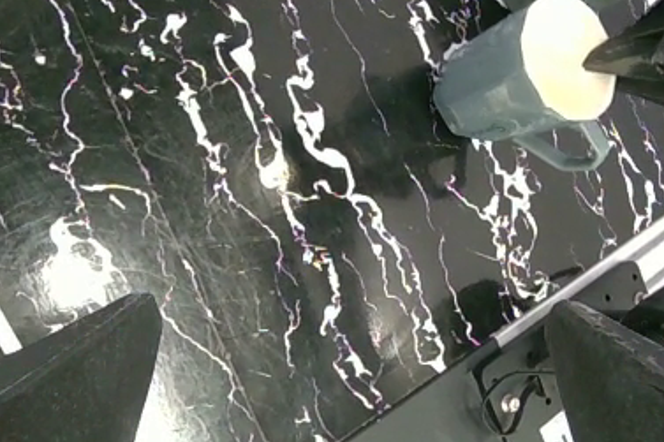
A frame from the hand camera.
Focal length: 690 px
Quick one: is the grey-teal cup @ (518,83) leftward of the tool tip? Yes or no?
Answer: No.
How far forward until the jaws are level with the grey-teal cup @ (518,83)?
Answer: 26.5 cm.
